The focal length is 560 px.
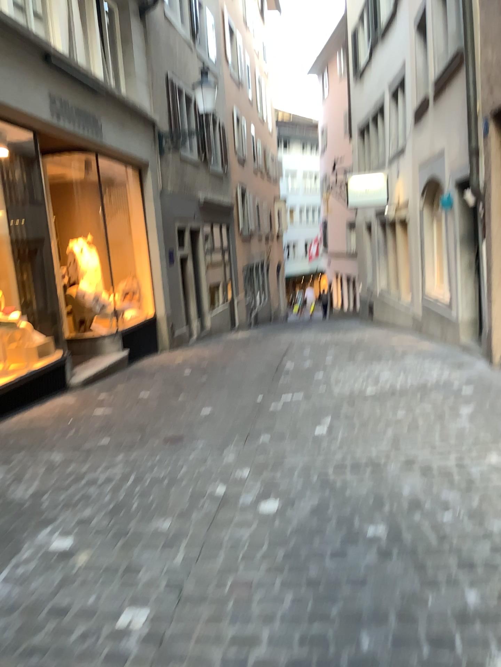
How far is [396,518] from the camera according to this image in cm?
289

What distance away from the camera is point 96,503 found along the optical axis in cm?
332

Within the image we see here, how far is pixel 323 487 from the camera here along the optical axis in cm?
339

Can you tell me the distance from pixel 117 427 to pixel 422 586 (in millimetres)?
3123

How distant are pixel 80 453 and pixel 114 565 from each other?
1.73 m

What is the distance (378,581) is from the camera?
234 centimetres

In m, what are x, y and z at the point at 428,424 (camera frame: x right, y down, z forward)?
(1.44, 0.79, 4.48)

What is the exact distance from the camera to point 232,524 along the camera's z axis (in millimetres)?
2994

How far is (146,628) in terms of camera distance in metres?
2.13

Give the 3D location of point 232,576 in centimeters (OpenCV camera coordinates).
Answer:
(-8, 111, 247)

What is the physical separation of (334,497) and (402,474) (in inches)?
21.3

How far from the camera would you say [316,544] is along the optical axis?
8.84 ft

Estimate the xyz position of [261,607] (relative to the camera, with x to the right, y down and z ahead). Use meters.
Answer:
(0.05, 1.12, 2.22)

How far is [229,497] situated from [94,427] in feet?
6.27

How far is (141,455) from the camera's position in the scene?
13.5ft

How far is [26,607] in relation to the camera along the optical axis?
89.7 inches

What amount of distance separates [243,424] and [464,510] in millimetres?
2242
